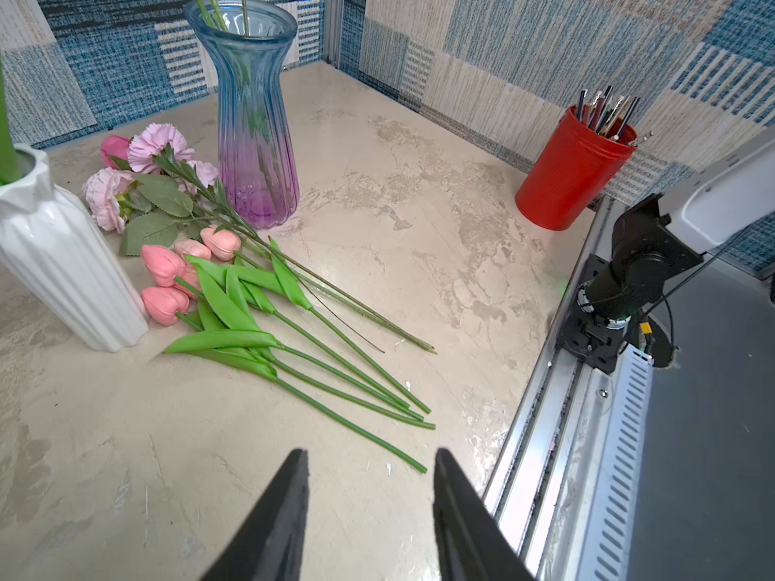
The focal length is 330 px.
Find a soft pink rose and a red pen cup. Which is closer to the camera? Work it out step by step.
Soft pink rose: at (160, 136), depth ~ 38.2 cm
Red pen cup: at (580, 160), depth ~ 47.7 cm
Compare the depths: 38.2 < 47.7
Closer to the camera: soft pink rose
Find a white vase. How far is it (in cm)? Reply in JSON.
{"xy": [35, 224], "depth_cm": 21.1}
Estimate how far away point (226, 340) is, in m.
0.318
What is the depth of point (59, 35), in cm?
45.3
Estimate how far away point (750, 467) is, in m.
0.366
